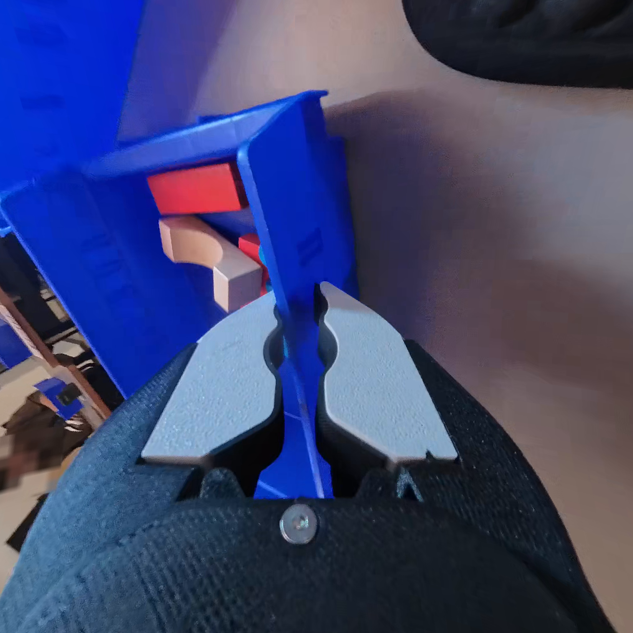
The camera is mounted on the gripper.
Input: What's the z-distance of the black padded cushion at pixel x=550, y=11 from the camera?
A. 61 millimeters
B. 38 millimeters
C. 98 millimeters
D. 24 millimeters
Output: C
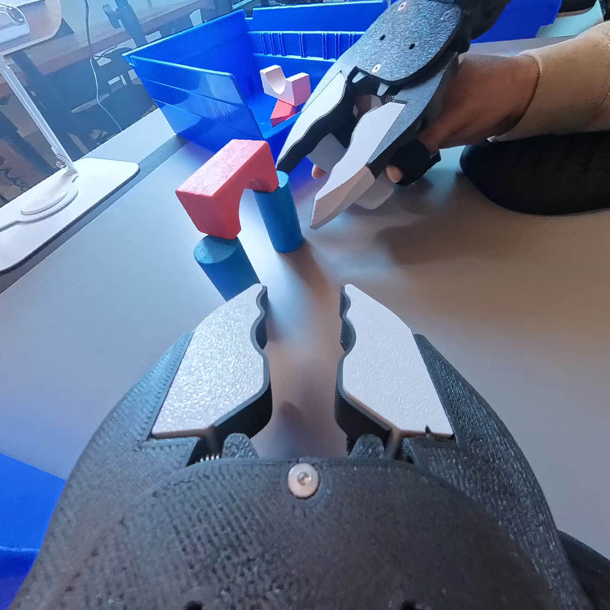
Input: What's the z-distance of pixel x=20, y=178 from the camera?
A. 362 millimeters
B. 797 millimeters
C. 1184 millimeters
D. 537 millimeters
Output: C
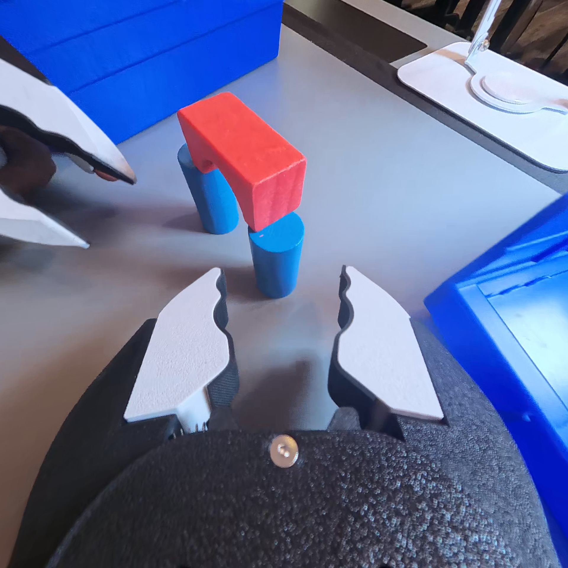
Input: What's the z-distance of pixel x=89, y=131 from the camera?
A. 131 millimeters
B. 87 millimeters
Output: A
